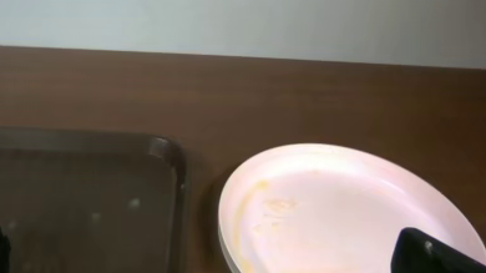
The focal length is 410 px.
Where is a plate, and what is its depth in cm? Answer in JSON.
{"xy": [319, 203], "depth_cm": 33.8}
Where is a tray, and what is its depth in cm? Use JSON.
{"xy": [81, 191], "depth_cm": 34.7}
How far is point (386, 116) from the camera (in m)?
0.490
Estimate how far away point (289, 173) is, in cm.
36.0
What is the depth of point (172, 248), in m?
0.298
